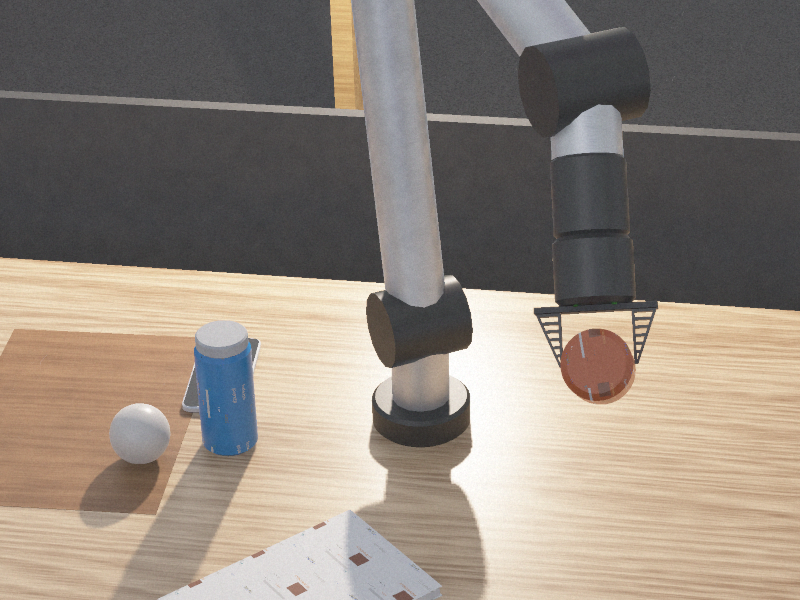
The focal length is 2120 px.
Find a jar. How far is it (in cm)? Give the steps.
Position in the image: (225, 388)
Edge pixels: (220, 320), (230, 455)
Size in pixels = √((230 - 220)² + (455 - 320)²) = 135 px
Physical size ≈ 15.2 cm
Depth = focal length × physical size / size in pixels = 2120 × 15.2 / 135 = 238.7 cm
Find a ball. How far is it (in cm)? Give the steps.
Position in the image: (139, 433)
Edge pixels: (118, 455), (161, 412)
Size in pixels = √((161 - 118)² + (455 - 412)²) = 61 px
Physical size ≈ 6.6 cm
Depth = focal length × physical size / size in pixels = 2120 × 6.6 / 61 = 229.4 cm
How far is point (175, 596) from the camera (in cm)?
211.9
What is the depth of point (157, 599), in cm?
211.8
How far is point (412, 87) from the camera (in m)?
2.20
